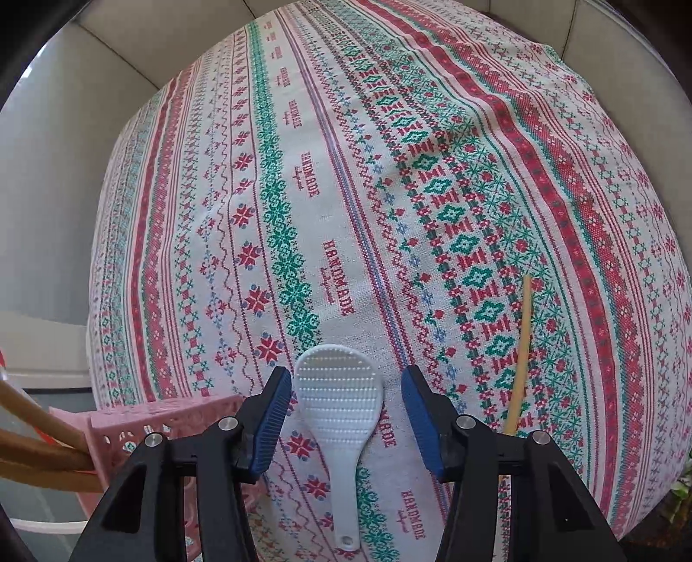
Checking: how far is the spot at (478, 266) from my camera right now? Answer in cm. 12 cm
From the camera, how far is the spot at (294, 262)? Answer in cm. 14 cm
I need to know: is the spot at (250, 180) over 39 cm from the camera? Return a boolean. false
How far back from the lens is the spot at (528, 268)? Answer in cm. 11 cm
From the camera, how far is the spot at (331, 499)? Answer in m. 0.12 m
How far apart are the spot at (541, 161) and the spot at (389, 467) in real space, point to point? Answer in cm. 20 cm
